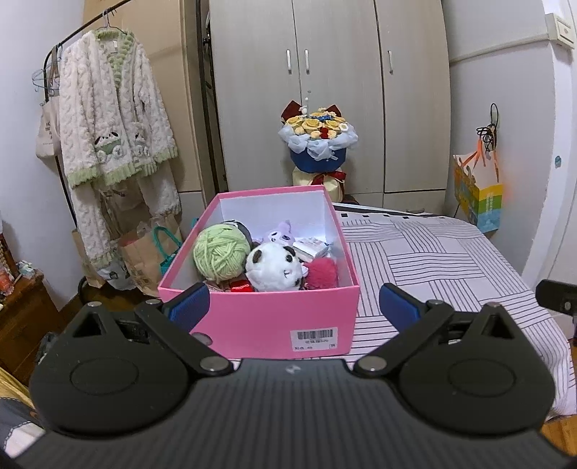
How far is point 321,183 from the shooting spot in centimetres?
94.7

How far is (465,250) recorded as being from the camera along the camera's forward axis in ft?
1.509

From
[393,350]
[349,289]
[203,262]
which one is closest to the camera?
[393,350]

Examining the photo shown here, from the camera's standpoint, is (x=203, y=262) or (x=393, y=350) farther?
(x=203, y=262)

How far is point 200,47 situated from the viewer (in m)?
0.728

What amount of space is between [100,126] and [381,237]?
0.974 m

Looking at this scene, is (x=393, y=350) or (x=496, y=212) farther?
(x=496, y=212)

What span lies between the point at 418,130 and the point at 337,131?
0.478 metres

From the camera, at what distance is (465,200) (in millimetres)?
840

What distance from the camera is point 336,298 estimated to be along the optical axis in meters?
0.240

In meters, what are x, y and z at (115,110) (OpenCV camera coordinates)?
(-0.667, -0.425, 0.796)

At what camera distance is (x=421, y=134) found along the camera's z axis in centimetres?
105.4

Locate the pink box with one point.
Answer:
[260,318]

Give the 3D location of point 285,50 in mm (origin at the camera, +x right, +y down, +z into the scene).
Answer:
(-23, -688, 924)

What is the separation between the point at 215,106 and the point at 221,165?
0.284 meters

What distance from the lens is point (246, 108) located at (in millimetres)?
1029

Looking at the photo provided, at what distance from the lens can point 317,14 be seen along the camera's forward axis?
0.850m

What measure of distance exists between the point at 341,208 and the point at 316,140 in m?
0.267
